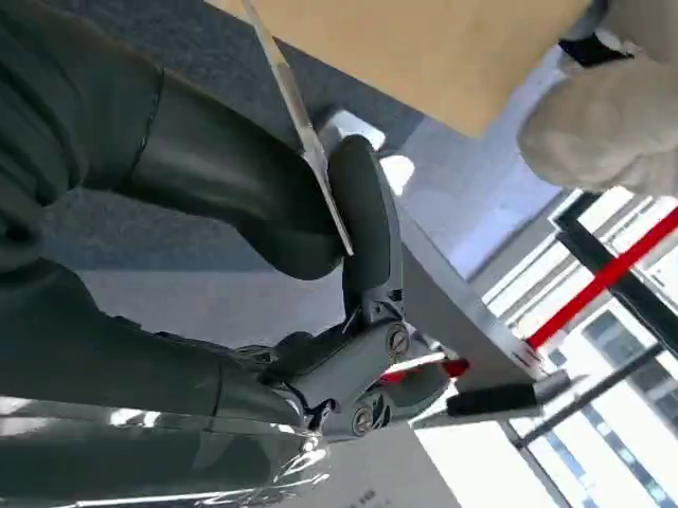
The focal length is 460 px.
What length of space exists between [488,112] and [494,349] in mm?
717

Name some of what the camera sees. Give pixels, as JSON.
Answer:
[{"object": "thin pale card", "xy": [297, 123]}]

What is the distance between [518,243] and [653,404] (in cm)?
141.2

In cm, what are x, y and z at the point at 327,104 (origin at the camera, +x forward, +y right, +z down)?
(141.1, -3.2, -46.0)

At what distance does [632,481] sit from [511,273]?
5.439 feet

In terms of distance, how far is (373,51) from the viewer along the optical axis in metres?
0.385

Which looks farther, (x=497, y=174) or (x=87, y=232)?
(x=497, y=174)

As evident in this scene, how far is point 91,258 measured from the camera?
140.1 cm

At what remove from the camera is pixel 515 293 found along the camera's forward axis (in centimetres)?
378.2

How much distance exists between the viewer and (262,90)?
4.126 feet

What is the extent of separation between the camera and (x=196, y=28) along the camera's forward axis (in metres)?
1.047

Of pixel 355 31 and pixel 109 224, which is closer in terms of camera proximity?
pixel 355 31

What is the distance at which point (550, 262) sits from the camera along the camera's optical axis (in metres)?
3.627

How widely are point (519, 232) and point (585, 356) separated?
1.036 meters

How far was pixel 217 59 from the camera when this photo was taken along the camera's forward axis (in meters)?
1.130

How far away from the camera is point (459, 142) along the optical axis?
79.64 inches

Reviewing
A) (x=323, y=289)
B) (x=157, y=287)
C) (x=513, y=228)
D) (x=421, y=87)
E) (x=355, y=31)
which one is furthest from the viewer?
(x=513, y=228)

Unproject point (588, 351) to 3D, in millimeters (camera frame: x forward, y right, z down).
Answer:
(3264, 1844, 724)
